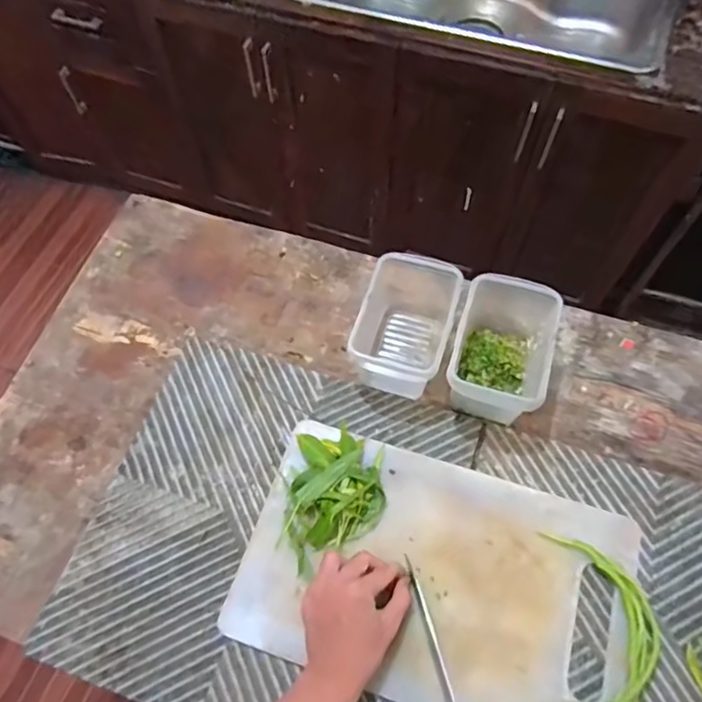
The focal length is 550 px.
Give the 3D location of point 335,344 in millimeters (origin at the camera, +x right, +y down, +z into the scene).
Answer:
(-21, -8, 731)

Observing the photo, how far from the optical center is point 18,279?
79.25 inches

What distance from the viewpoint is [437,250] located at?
5.309ft

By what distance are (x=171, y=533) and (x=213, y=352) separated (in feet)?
0.770

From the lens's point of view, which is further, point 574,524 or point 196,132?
point 196,132

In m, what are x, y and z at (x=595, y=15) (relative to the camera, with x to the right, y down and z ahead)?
(0.607, -0.831, 1.419)

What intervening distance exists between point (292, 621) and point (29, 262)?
1972 millimetres

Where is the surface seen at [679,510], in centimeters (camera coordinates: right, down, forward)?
(36.2, 17.7, 60.6)

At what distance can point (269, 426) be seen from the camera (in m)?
0.666

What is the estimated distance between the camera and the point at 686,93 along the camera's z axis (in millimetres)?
1086

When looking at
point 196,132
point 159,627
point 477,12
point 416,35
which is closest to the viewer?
point 159,627

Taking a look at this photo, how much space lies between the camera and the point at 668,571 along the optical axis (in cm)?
58.0

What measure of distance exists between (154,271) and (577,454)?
2.016ft

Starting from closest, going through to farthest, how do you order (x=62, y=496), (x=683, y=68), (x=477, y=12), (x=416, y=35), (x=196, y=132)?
(x=62, y=496) → (x=683, y=68) → (x=416, y=35) → (x=477, y=12) → (x=196, y=132)

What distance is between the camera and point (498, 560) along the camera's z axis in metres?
0.584

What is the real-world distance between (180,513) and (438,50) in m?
1.203

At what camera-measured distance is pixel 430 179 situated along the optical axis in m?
1.555

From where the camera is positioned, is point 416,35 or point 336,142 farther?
point 336,142

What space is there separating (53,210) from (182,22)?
3.181 ft

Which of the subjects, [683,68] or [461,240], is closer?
[683,68]

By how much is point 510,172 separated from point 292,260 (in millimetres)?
801

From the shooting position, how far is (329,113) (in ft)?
4.853

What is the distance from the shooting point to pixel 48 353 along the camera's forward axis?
728 mm
